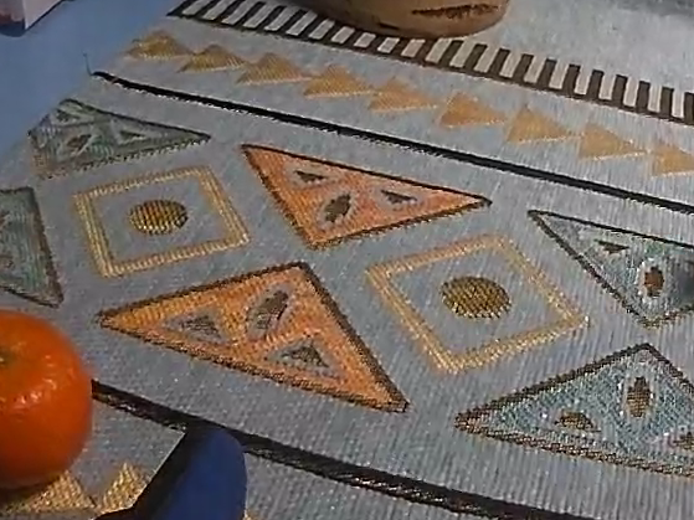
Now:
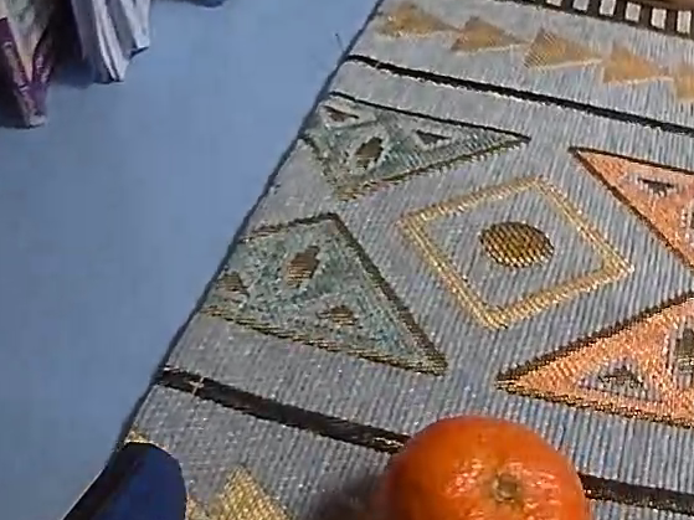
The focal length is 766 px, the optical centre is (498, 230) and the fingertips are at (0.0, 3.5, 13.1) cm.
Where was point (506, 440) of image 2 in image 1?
[26, 328]
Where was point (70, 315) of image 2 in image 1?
out of view
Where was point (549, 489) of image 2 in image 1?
[46, 369]
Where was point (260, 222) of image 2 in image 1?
out of view
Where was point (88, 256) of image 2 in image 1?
out of view
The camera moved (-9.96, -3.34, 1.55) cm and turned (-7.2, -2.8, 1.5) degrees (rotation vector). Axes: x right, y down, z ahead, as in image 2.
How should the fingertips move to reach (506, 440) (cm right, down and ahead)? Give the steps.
Match in image 1: (26, 328)
Lens distortion: too large to triangulate
Estimated depth ≈ 13.6 cm
Right of the camera = (x − centre x) × depth / focal length = (506 − 498) × 13.6 / 766 = 0.1 cm
Down from the camera = (y − centre y) × depth / focal length = (440 − 230) × 13.6 / 766 = 3.7 cm
Offset = (right, down, depth) − fingertips = (0.1, 3.7, 13.6) − (0.0, 3.5, 13.1) = (0.1, 0.2, 0.5) cm
Between the fingers? yes
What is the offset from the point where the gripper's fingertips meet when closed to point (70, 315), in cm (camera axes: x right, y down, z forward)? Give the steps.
Match in image 1: out of view, so can't triangulate
Estimated depth ≈ 17.6 cm
Right of the camera ≈ -11.1 cm
Down from the camera ≈ 2.2 cm
Offset = (right, down, depth) − fingertips = (-11.1, 2.2, 17.6) − (0.0, 3.5, 13.1) = (-11.1, -1.3, 4.5) cm
Between the fingers? no
